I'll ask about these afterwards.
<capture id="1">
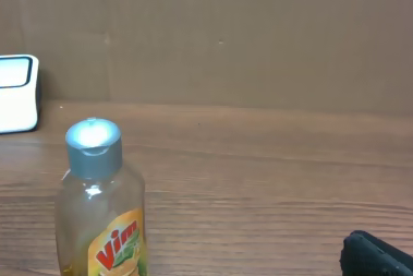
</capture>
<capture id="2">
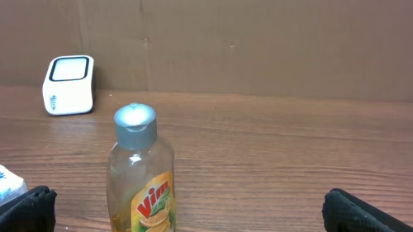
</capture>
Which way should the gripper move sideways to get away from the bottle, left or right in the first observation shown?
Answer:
right
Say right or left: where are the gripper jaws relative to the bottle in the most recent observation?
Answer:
right
